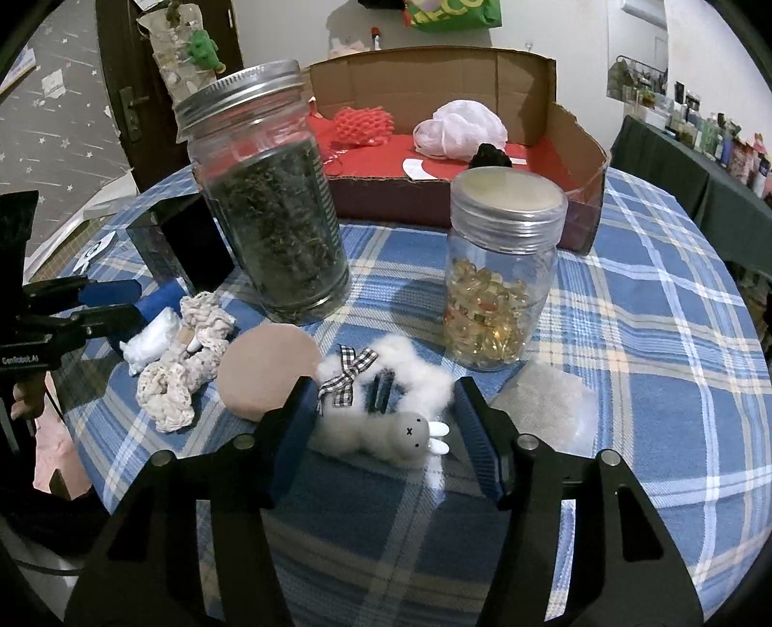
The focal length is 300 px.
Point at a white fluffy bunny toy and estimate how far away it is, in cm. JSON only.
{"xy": [400, 438], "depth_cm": 9.5}
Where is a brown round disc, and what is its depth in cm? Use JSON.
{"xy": [264, 362], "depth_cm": 13.3}
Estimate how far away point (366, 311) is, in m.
0.160
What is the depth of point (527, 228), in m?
0.077
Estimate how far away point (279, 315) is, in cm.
15.6
